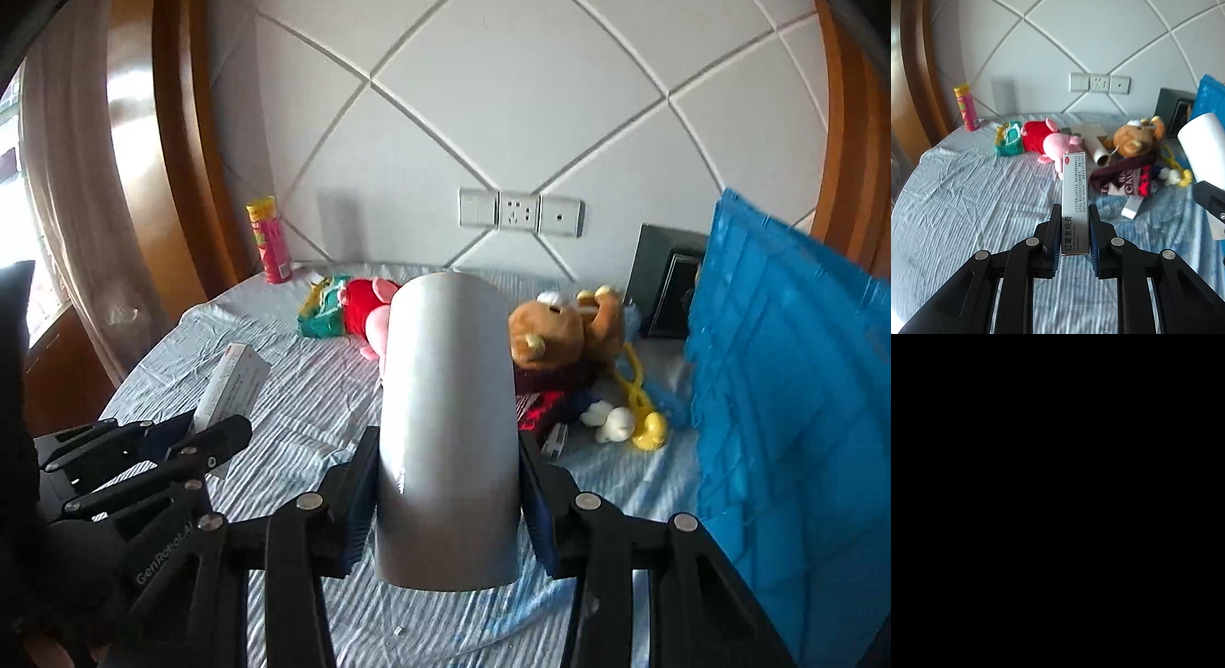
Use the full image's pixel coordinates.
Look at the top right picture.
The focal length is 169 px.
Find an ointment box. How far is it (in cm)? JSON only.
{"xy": [1075, 200], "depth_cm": 10.6}
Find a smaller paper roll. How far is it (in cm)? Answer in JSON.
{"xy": [1097, 151], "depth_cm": 46.5}
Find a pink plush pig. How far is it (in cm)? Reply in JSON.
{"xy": [1048, 138], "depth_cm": 42.3}
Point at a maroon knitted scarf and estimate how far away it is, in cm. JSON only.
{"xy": [1122, 176], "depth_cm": 42.0}
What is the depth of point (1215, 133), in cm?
9.7
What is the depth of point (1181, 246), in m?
0.29
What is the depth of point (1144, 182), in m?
0.36
